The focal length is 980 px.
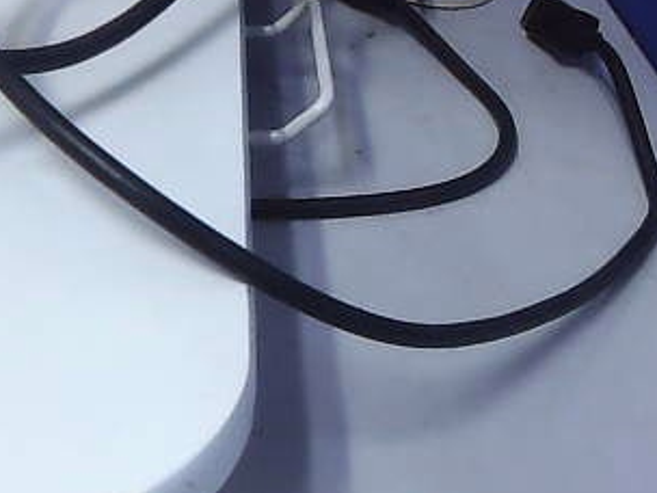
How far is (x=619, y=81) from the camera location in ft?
1.459

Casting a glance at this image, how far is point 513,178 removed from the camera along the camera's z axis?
0.386 meters

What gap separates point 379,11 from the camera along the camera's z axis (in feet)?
1.596

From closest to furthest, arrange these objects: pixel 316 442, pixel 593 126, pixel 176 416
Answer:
pixel 176 416 → pixel 316 442 → pixel 593 126

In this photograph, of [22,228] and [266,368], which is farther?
[266,368]

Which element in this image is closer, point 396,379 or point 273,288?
point 273,288

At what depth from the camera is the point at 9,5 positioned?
12.89 inches

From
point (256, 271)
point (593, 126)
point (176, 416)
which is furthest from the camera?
point (593, 126)

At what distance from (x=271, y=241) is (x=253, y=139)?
49 millimetres

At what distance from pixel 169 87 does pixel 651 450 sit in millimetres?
174

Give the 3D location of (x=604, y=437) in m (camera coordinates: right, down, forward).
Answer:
(0.077, 0.054, 0.284)

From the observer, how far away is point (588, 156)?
406 millimetres

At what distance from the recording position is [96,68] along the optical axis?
30.0 cm

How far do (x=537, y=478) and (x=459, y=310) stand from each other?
6.8 centimetres

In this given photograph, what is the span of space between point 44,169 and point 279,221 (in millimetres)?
109

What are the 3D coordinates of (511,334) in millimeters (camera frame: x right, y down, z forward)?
(52, 25, 286)

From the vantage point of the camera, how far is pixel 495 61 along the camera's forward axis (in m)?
0.465

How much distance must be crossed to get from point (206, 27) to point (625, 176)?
6.94 inches

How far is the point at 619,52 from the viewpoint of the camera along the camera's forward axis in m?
0.484

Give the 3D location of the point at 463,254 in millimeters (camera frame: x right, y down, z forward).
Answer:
(46, 3, 344)

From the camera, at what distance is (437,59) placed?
45.6cm

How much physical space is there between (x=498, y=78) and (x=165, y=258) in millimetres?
261

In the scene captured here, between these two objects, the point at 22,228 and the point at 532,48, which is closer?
the point at 22,228
